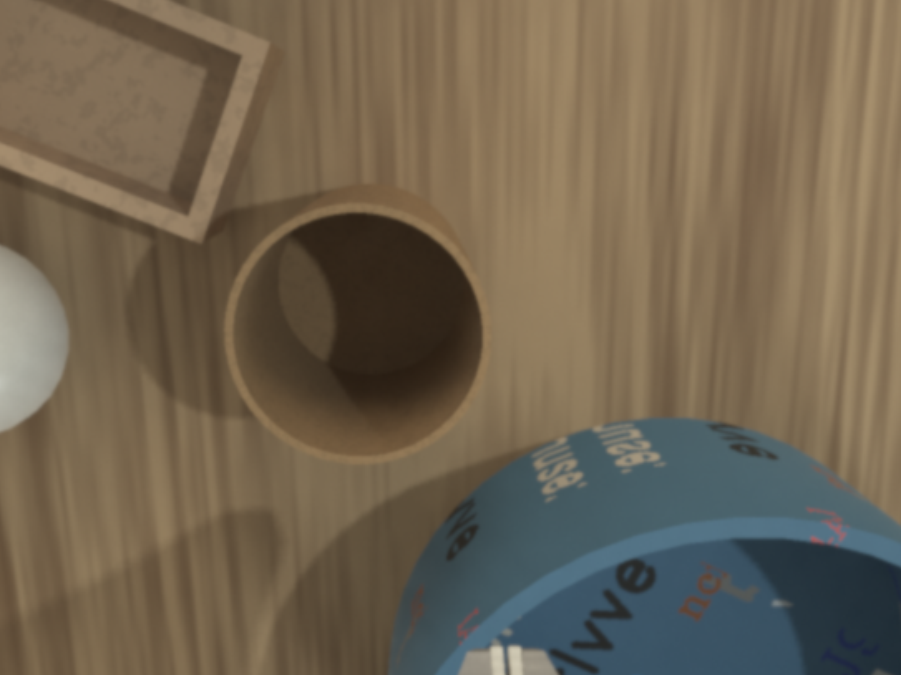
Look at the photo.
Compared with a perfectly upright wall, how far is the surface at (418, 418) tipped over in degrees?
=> 0
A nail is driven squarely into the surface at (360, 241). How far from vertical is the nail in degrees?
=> 0
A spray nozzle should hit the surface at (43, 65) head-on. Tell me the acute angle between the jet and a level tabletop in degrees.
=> 90
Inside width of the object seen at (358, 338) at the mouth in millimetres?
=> 43
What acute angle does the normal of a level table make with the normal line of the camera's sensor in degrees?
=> 13
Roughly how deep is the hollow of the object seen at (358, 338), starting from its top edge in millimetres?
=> 56
